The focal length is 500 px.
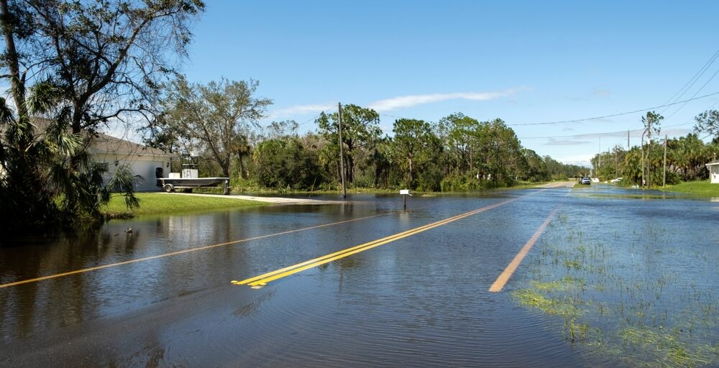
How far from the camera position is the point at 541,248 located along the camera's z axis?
1197 centimetres

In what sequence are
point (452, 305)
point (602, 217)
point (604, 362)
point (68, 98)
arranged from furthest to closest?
point (602, 217) → point (68, 98) → point (452, 305) → point (604, 362)

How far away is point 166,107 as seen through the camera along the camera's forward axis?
2220 cm

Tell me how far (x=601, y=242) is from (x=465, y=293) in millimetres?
7316

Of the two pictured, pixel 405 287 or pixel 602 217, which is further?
pixel 602 217

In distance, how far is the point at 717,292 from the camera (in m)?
7.25

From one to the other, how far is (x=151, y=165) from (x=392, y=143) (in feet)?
97.2

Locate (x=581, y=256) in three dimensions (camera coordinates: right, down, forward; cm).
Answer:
(468, 154, 1060)

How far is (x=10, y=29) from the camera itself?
15930mm

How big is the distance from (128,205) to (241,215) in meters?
4.64

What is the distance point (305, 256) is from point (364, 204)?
21482 millimetres

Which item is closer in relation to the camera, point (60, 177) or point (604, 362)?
point (604, 362)

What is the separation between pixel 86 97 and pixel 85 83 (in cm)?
52

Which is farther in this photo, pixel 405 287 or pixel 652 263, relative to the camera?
pixel 652 263

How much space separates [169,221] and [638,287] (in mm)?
16590

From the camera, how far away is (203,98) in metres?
62.5

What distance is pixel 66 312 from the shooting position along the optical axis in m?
6.15

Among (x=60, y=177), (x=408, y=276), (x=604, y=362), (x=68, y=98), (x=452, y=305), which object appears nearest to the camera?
(x=604, y=362)

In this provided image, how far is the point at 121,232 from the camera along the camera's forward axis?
50.8 ft

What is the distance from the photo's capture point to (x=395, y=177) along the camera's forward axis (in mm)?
63562

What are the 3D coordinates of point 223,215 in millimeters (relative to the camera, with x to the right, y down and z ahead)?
(-6060, 1399, 22453)

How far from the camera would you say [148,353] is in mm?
4711

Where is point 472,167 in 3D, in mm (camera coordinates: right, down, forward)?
(17521, -2631, 78188)
